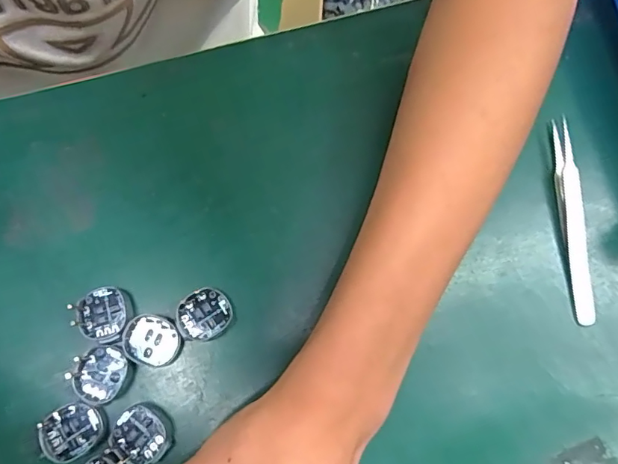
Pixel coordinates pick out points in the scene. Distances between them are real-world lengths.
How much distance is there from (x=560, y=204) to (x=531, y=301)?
59 mm

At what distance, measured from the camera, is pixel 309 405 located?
196 millimetres

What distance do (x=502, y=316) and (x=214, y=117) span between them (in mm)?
193

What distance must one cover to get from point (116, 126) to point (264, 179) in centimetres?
9.3

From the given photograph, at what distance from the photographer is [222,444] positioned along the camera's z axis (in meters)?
0.196

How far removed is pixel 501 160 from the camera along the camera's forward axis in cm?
23.0

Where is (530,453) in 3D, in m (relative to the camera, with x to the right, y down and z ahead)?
(0.107, 0.107, 0.238)

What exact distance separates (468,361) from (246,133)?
0.563 feet

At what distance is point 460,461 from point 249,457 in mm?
110

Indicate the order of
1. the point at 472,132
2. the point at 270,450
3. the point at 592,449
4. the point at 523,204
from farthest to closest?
the point at 523,204 > the point at 592,449 > the point at 472,132 > the point at 270,450

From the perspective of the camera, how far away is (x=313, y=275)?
0.836 feet

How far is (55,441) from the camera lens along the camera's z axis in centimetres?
22.2

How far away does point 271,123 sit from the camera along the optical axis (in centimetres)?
27.4

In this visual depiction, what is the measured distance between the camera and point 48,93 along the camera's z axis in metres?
0.265

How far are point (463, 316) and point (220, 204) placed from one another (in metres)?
0.144

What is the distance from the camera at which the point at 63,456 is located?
21.8 cm

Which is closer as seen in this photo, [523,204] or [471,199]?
[471,199]

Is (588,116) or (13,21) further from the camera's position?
(588,116)

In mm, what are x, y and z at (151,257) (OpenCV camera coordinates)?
(-86, 14, 253)

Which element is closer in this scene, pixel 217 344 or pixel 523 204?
pixel 217 344

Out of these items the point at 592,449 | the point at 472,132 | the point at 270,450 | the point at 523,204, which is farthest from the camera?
the point at 523,204

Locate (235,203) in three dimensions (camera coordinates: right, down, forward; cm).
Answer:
(-4.1, -1.6, 26.2)

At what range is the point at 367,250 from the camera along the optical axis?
0.718ft
